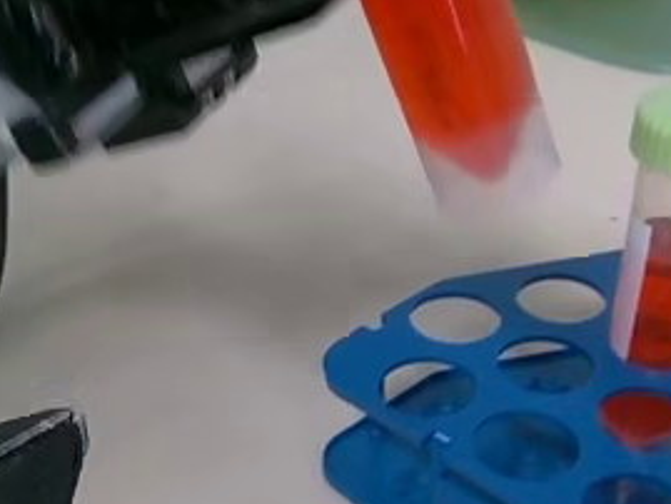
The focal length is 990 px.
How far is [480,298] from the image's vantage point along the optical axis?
1.038 ft

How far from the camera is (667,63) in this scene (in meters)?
0.60

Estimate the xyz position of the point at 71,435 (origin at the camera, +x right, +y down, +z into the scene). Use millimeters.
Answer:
(-25, 18, 93)

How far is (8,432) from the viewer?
84 millimetres

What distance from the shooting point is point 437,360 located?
29.0cm

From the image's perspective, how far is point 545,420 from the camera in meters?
0.27

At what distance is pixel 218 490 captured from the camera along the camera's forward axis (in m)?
0.30

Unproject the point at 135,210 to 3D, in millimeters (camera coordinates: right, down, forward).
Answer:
(-90, -19, 452)

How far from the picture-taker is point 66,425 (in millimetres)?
93

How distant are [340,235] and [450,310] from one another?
0.07m

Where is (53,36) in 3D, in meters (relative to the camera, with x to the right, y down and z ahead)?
(-0.071, -0.054, 0.256)

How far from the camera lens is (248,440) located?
32.3 centimetres

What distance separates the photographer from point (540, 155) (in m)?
0.30
